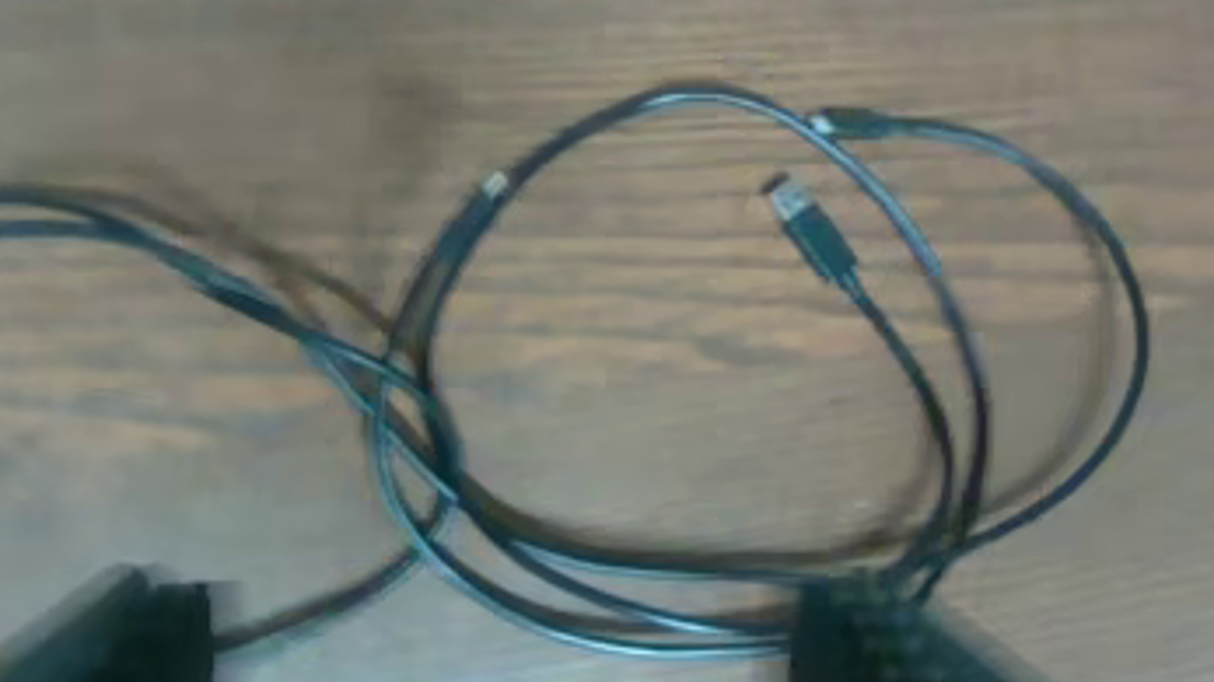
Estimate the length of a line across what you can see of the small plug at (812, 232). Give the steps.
Real size ≈ 4.6 cm
Edges: (772, 178), (847, 279)
Size in the image = √((847 − 772)² + (279 − 178)²) = 126 px
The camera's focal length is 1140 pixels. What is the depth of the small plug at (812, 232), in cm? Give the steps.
Distance from the camera = focal length × real size ÷ size in the image = 1140 × 4.6 ÷ 126 = 41.6 cm
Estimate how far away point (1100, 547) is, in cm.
40.8
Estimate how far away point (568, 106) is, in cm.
41.7
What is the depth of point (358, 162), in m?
0.398
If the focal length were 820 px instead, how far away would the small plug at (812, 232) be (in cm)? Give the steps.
Distance from the camera = focal length × real size ÷ size in the image = 820 × 4.6 ÷ 126 = 29.9 cm
